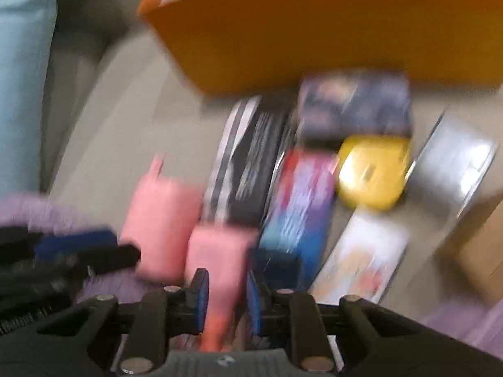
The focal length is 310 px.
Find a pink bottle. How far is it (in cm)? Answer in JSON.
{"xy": [165, 207], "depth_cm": 21.8}
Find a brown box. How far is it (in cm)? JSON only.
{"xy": [485, 261], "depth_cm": 12.4}
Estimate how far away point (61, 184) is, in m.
0.364
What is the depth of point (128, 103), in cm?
35.7
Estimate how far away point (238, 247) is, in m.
0.199
